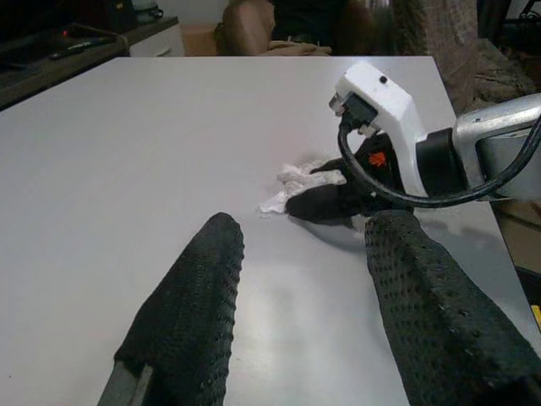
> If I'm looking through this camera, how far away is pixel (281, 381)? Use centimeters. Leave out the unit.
18.5
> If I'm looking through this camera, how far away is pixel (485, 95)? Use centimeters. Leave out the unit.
113.5
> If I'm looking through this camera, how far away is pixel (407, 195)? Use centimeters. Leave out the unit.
19.1
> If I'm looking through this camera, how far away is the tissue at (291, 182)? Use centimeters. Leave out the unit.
31.2
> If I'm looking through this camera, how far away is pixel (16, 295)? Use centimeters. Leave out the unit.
24.8
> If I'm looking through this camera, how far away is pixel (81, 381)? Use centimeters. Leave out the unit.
19.4
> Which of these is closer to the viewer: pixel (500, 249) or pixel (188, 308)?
pixel (188, 308)
